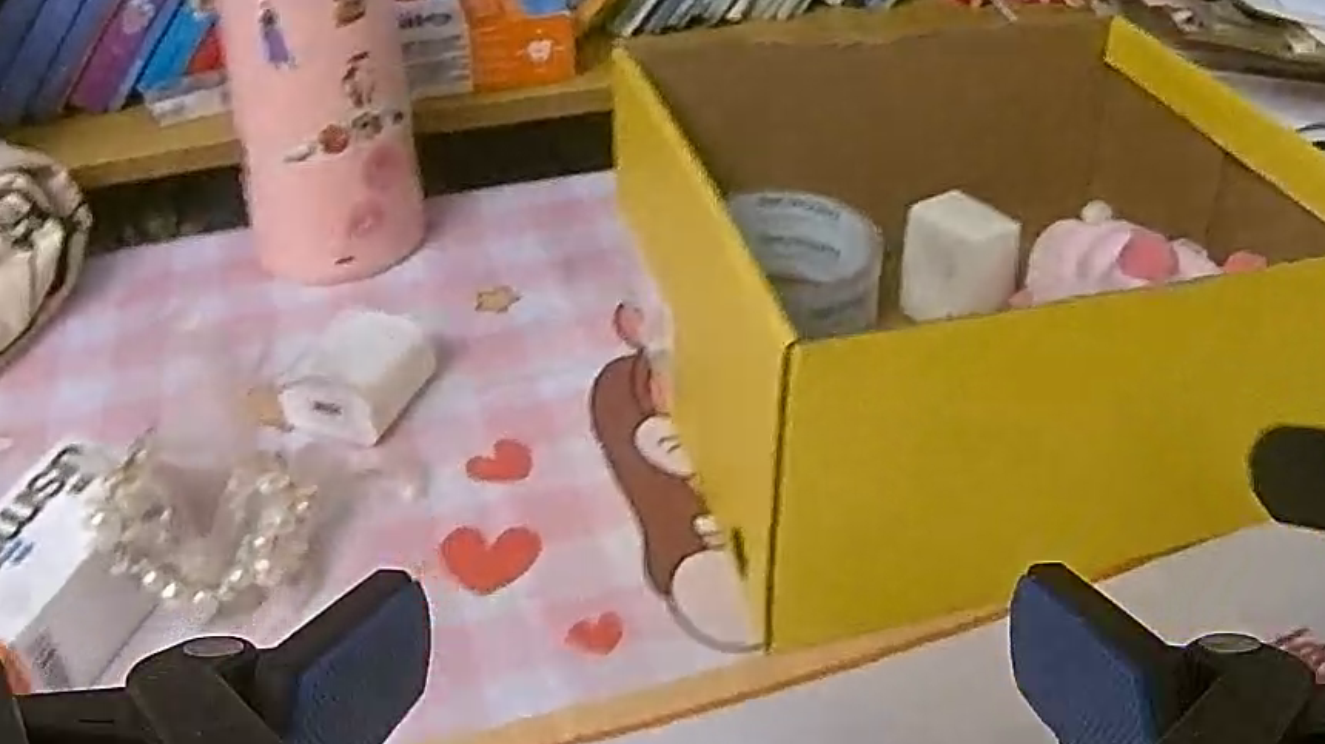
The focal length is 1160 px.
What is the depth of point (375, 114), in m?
0.487
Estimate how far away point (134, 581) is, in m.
0.333
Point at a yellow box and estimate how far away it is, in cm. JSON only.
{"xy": [878, 479], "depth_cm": 31.3}
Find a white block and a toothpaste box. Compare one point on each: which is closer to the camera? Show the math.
White block: pixel (956, 242), depth ~ 46.1 cm
Toothpaste box: pixel (23, 590), depth ~ 29.6 cm
Depths: 29.6 < 46.1
Answer: toothpaste box
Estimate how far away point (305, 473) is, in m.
0.408
